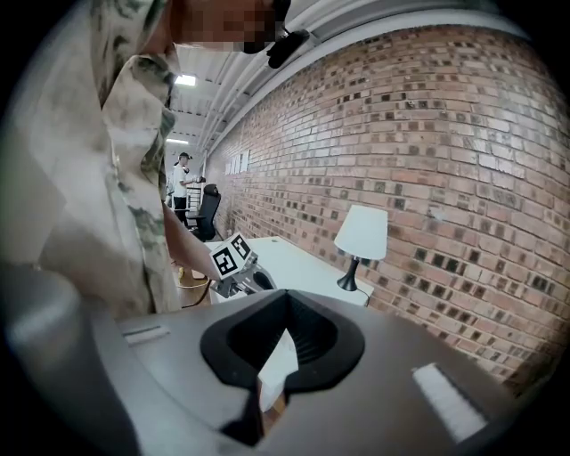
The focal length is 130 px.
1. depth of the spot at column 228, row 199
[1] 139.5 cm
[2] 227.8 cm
2
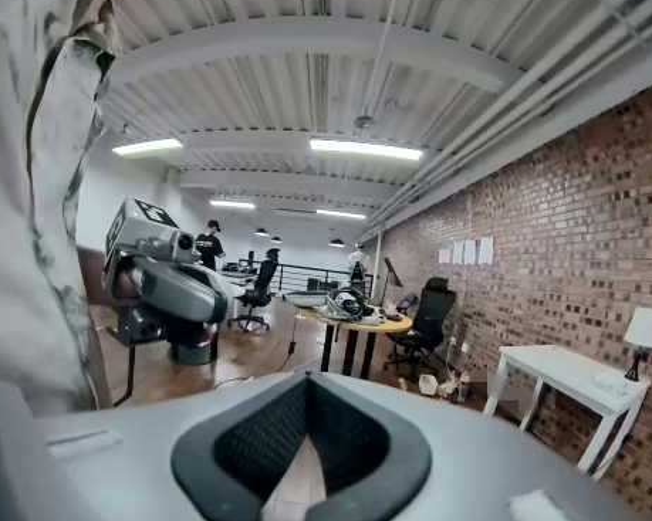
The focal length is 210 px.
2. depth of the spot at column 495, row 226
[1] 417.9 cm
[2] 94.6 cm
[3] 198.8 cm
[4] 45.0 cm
3
